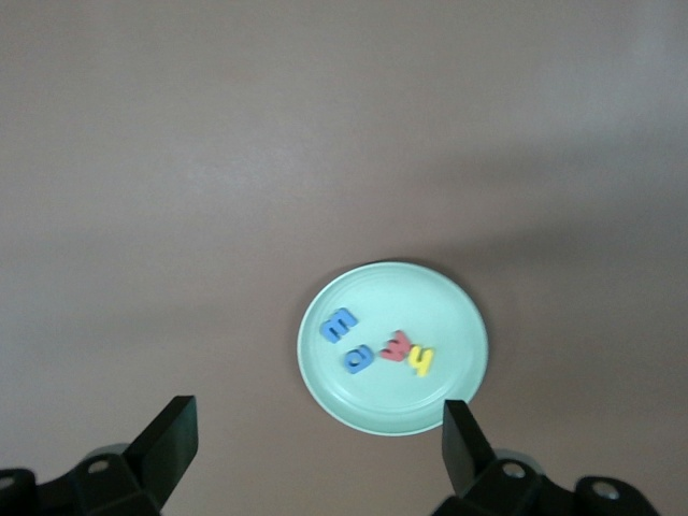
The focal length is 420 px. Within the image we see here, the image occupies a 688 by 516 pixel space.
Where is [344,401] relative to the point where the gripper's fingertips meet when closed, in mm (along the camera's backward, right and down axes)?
(-314, 7, 97)

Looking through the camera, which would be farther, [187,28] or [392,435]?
[392,435]

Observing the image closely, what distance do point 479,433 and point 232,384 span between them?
0.423m

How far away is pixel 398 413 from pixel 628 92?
0.401 meters

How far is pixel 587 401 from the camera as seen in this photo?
462 mm

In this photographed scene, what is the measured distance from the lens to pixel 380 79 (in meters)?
0.406

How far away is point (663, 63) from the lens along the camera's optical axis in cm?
38.1

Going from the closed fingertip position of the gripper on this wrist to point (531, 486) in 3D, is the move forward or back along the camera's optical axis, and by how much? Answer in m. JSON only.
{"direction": "back", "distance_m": 0.065}

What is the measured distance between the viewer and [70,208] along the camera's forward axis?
464 mm

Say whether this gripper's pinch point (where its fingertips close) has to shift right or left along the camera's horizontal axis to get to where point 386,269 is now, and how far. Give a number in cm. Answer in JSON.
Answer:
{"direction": "right", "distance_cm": 5.1}

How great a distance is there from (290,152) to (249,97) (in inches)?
2.67

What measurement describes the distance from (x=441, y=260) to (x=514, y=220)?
0.084 metres

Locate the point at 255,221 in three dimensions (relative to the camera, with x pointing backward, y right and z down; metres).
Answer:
(-0.450, -0.099, -0.044)

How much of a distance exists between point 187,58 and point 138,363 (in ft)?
1.156

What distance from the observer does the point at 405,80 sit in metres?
0.404

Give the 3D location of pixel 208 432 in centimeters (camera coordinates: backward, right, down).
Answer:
(-51.6, -17.4, 21.2)

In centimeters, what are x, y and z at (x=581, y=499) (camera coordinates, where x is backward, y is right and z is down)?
(-9.5, 5.4, 5.5)

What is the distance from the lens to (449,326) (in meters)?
0.452

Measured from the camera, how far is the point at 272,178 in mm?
438

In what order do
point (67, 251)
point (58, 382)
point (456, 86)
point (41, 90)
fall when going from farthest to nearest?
point (58, 382) → point (67, 251) → point (41, 90) → point (456, 86)

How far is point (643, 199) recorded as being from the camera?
16.09 inches

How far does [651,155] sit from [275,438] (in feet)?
1.673

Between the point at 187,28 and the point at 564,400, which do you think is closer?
the point at 187,28

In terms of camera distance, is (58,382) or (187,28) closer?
(187,28)

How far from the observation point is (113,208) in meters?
0.460

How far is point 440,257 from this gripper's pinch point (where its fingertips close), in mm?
304

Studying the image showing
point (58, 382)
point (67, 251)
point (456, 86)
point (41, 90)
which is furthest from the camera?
point (58, 382)
